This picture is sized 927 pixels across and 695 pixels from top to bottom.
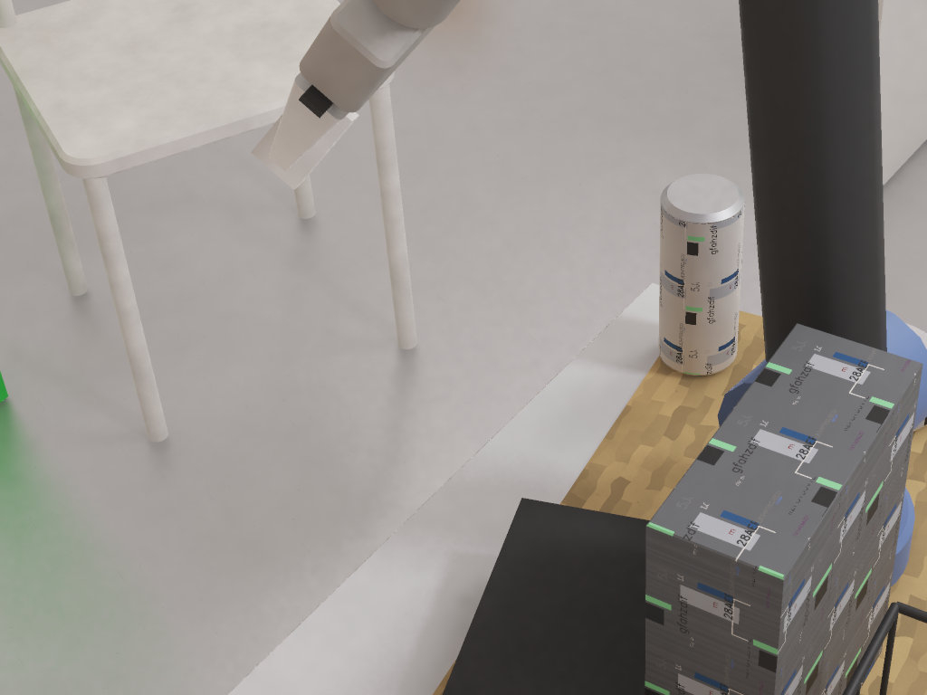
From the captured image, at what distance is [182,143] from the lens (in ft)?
6.663

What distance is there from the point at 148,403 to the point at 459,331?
1.527 ft

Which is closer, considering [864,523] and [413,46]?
[864,523]

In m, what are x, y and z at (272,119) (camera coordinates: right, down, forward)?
(-0.236, -0.283, 2.071)

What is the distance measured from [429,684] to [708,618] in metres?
0.246

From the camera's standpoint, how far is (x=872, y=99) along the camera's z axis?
0.805 metres

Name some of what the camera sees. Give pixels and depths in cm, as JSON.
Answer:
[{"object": "can", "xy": [700, 273], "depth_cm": 106.8}]

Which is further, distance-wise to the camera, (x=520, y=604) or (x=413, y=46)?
(x=413, y=46)

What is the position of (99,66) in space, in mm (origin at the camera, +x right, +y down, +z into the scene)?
(-471, -363, 2162)

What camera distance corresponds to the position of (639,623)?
902mm

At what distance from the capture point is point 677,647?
2.530 feet

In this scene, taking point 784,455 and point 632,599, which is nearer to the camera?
point 784,455

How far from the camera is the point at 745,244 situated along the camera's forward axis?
254.1 cm

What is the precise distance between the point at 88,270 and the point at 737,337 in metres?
1.669

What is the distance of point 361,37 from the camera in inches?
38.12

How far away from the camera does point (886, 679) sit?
2.705 feet

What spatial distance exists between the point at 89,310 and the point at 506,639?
1740 millimetres

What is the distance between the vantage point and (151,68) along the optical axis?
2150 millimetres
